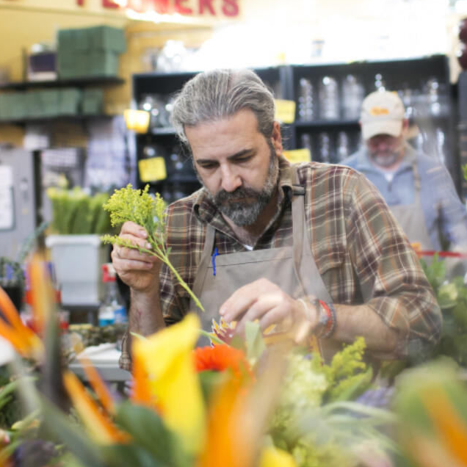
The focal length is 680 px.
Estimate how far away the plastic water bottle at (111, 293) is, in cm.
326.8
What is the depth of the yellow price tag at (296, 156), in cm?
391.4
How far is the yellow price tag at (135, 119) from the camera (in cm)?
529.3
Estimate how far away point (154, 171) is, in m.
3.650
